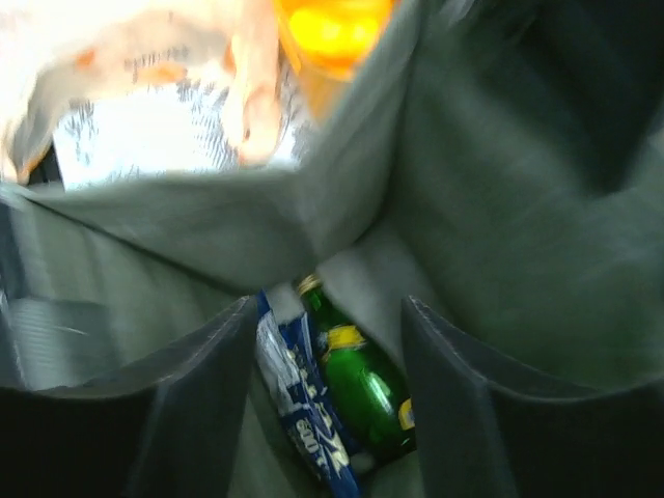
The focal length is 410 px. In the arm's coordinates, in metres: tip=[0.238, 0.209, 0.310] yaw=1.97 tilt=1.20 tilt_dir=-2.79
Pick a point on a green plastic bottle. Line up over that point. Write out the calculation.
Green plastic bottle: at (364, 384)
Going straight down, the gripper lands at: (301, 362)
Gap right in the picture ~ 0.053 m
Gap up in the picture ~ -0.023 m
Picture right, in the arm's axes = (cos(yaw), sin(yaw)) = (cos(1.97), sin(1.97)) = (-0.389, 0.921)
Picture up, in the arm's axes = (-sin(yaw), cos(yaw)) = (-0.921, -0.389)
Move = gap right * picture right + gap up * picture up = 0.053 * (-0.389, 0.921) + (-0.023) * (-0.921, -0.389) = (0.001, 0.058) m
Goal = tip + move = (0.238, 0.209) + (0.001, 0.058) = (0.239, 0.267) m
Length of the move = sqrt(0.001**2 + 0.058**2) = 0.058 m
Already lined up (within 0.02 m)? 0.058 >= 0.02, so no
